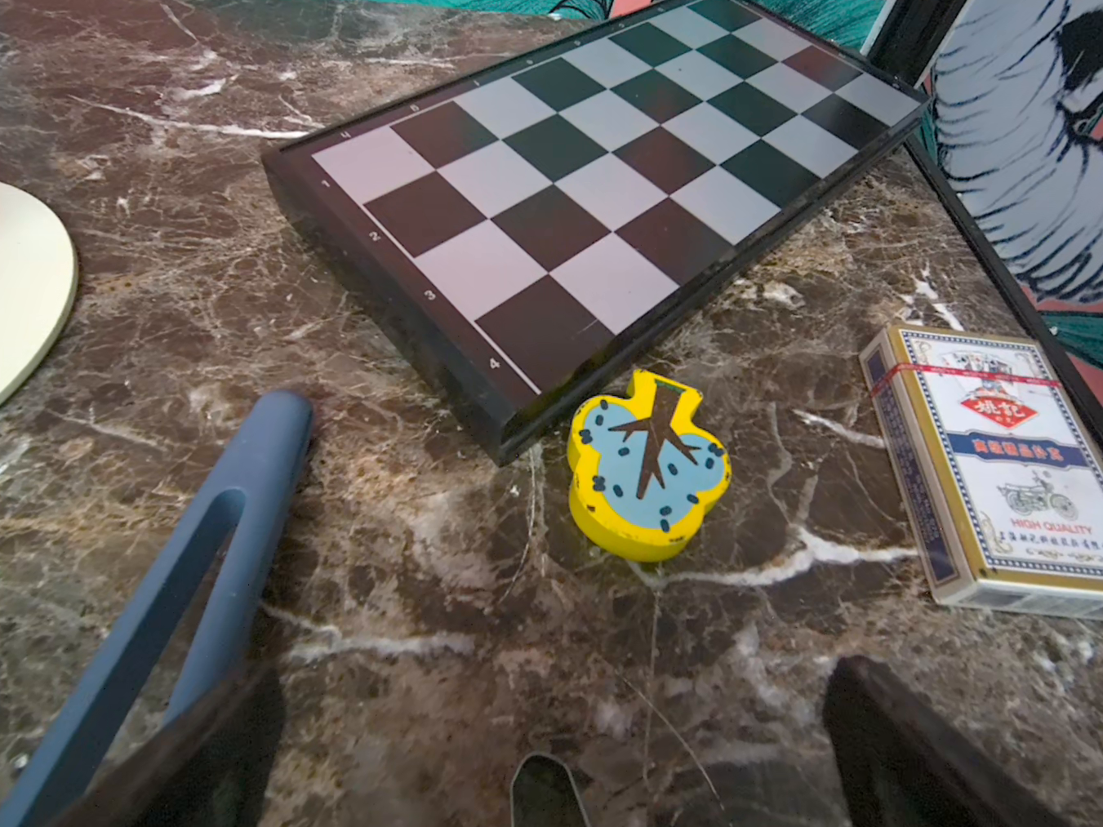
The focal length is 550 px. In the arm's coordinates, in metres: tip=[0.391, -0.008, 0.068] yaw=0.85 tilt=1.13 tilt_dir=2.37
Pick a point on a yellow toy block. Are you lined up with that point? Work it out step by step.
Yellow toy block: at (651, 464)
Going straight down, the gripper lands at: (525, 733)
Error right in the image ≈ 0.035 m
Error up in the image ≈ 0.063 m
Image right, in the arm's axes = (cos(yaw), sin(yaw)) = (cos(0.85), sin(0.85)) = (0.660, 0.751)
Image up, in the arm's axes = (-sin(yaw), cos(yaw)) = (-0.751, 0.660)
Move = error right · image right + error up · image up = 0.035 · (0.660, 0.751) + 0.063 · (-0.751, 0.660) = (-0.024, 0.068) m
Goal = tip + move = (0.391, -0.008) + (-0.024, 0.068) = (0.367, 0.060) m
Length of the move = √((-0.024)² + 0.068²) = 0.072 m
Lined up (within 0.02 m)? 0.072 ≥ 0.02, so no
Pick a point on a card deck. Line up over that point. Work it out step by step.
Card deck: at (1007, 464)
Going straight down, the gripper lands at: (525, 733)
Error right in the image ≈ 0.152 m
Error up in the image ≈ 0.070 m
Image right, in the arm's axes = (cos(yaw), sin(yaw)) = (cos(0.85), sin(0.85)) = (0.660, 0.751)
Image up, in the arm's axes = (-sin(yaw), cos(yaw)) = (-0.751, 0.660)
Move = error right · image right + error up · image up = 0.152 · (0.660, 0.751) + 0.070 · (-0.751, 0.660) = (0.048, 0.160) m
Goal = tip + move = (0.391, -0.008) + (0.048, 0.160) = (0.439, 0.152) m
Length of the move = √(0.048² + 0.160²) = 0.167 m
Already lined up (within 0.02 m)? 0.167 ≥ 0.02, so no
